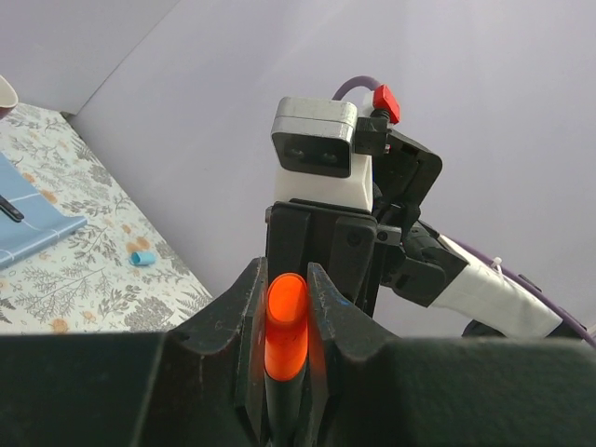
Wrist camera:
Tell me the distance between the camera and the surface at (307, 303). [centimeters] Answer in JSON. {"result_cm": 11.8}
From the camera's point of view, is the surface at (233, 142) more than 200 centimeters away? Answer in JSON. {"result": false}
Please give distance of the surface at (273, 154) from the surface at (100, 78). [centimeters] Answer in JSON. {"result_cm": 40.0}
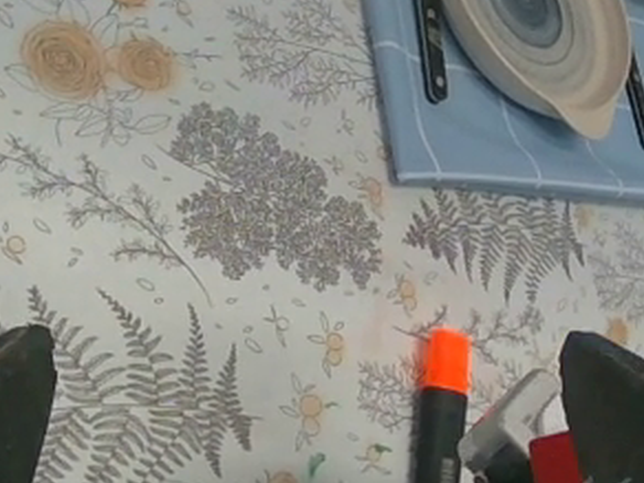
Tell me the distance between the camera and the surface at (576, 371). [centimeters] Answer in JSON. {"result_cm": 14.4}
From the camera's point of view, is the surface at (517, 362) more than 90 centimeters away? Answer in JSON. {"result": false}
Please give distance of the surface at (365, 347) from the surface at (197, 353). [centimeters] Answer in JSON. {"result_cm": 9.7}
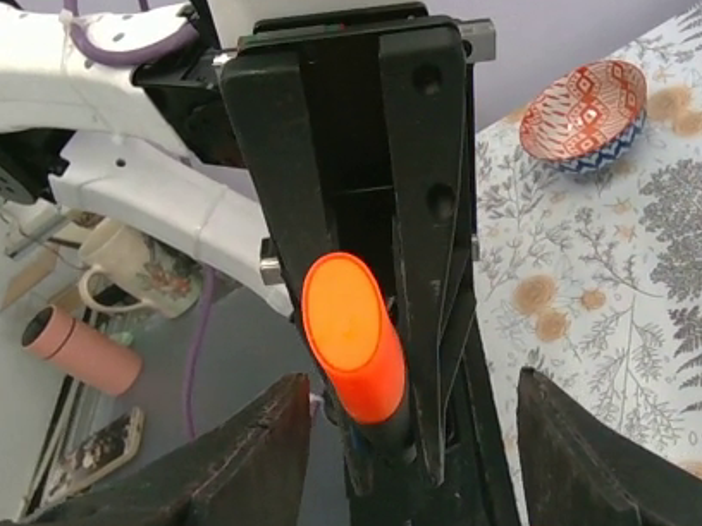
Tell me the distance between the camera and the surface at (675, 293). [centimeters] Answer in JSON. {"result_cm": 47.6}
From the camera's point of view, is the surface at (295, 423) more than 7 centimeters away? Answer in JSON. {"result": true}
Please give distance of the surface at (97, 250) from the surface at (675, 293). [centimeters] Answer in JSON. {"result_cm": 69.1}
